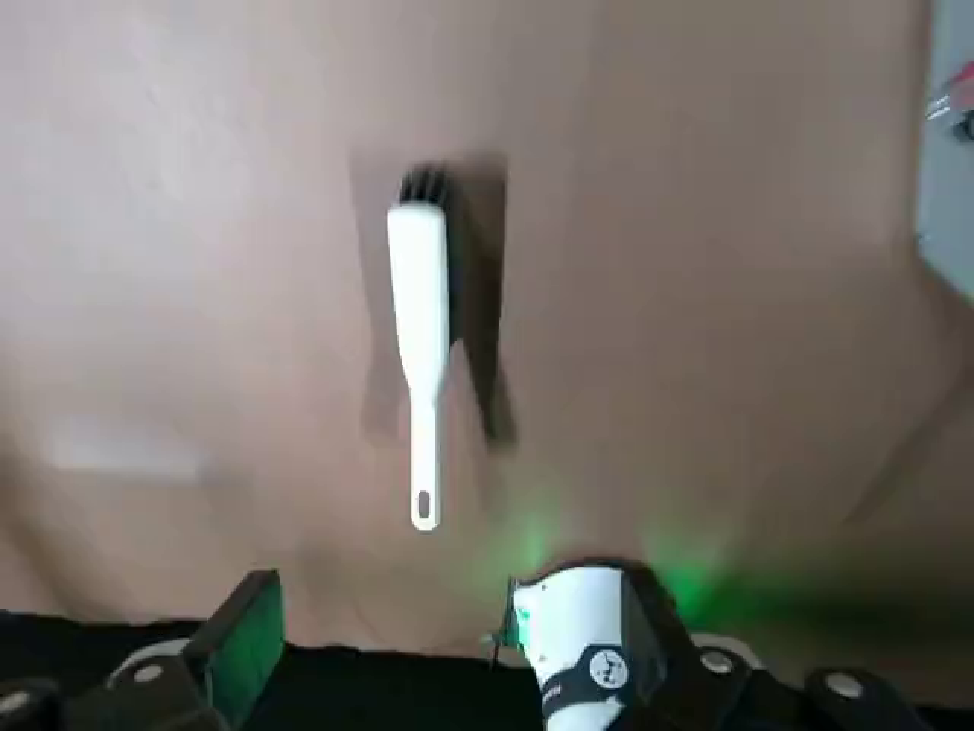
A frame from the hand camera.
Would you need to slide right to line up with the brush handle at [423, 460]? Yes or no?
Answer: No
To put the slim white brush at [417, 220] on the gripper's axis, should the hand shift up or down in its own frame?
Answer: up
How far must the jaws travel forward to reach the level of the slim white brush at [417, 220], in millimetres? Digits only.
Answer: 251
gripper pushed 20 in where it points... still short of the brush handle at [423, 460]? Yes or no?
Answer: No
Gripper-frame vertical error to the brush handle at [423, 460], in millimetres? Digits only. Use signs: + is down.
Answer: 61
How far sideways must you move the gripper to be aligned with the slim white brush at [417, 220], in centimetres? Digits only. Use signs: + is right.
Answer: -4.0
